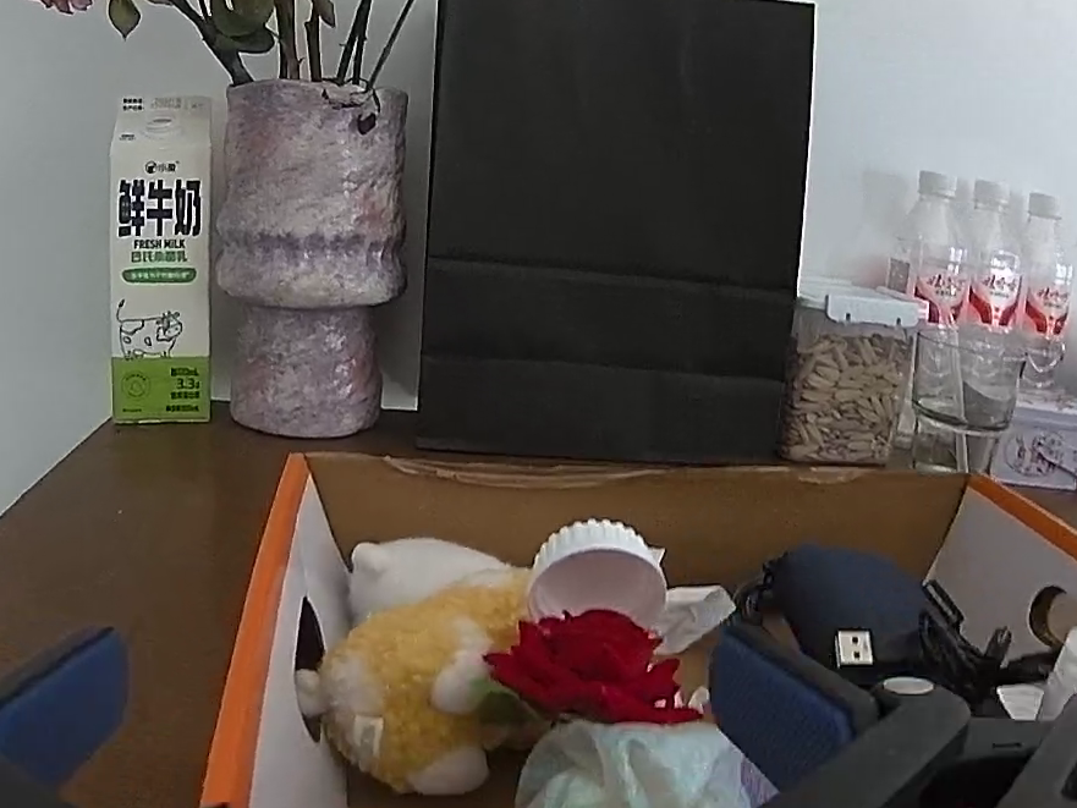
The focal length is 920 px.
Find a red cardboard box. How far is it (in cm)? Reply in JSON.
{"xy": [1015, 558], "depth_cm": 34.5}
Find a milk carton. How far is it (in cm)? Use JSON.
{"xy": [159, 154], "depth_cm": 58.9}
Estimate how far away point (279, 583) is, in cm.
27.0
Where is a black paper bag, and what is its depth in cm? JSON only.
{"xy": [621, 138], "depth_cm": 56.9}
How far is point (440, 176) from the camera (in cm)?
57.5
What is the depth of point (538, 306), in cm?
59.2
